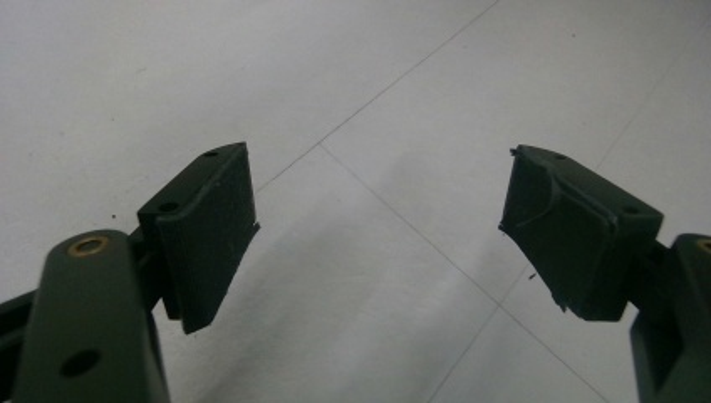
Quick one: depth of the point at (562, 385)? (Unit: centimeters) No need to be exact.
About 12cm from the camera.

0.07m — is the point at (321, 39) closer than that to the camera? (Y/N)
N.

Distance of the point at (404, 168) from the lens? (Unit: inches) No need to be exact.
Depth: 6in.

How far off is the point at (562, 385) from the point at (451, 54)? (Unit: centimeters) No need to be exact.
Roughly 15cm.

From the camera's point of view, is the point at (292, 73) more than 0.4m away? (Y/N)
N.

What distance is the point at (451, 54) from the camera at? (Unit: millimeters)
The depth is 177mm.

